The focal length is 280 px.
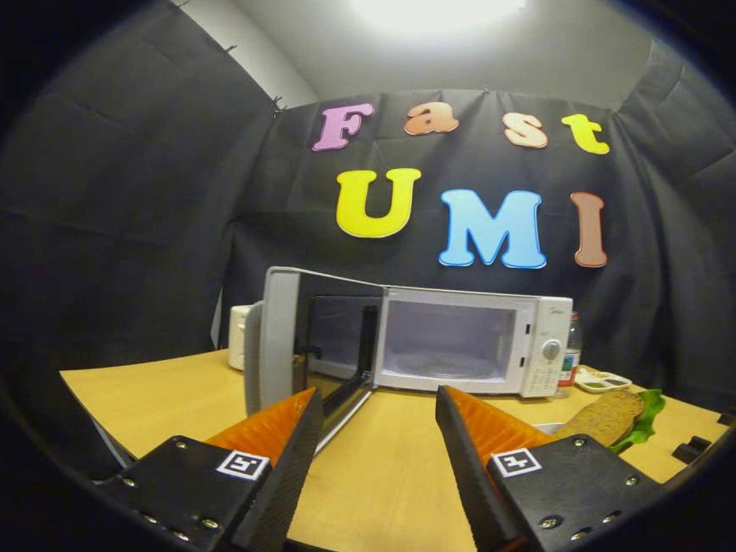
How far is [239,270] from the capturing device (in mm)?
1048

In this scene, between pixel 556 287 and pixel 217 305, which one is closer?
pixel 556 287

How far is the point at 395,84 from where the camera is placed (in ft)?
6.739

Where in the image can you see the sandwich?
(608,415)

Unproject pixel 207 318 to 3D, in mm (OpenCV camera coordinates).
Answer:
(-638, 189, 970)

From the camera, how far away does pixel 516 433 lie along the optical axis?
3.24 inches

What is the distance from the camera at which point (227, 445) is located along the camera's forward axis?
0.253ft

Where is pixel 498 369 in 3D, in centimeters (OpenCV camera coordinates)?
(26.9, 22.3, 50.5)

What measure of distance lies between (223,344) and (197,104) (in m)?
1.160

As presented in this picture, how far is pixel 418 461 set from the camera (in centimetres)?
25.4

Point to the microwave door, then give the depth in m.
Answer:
[280,339], 0.197 m

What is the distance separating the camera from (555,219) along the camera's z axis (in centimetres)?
75.9

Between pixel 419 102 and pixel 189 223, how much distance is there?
1.135m

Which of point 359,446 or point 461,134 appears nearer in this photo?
point 359,446

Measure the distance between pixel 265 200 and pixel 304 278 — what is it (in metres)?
1.002

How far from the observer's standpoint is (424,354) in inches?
22.00

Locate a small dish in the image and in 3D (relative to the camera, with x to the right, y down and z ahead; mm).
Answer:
(599, 380), at (571, 296, 464)

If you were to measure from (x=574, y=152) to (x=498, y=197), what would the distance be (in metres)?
0.474

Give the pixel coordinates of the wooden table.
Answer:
[152,390]

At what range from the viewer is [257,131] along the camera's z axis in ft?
3.670
